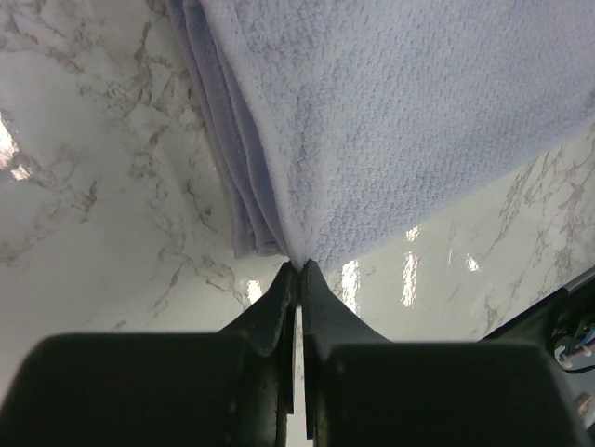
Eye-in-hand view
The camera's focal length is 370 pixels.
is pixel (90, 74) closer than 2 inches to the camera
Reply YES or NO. NO.
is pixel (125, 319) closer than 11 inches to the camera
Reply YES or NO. YES.
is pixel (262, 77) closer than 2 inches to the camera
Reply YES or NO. NO.
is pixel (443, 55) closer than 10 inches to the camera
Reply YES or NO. YES.
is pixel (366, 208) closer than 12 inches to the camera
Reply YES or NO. YES.
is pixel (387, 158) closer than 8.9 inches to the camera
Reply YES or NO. YES.
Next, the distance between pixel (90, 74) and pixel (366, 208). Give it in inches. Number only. 4.5
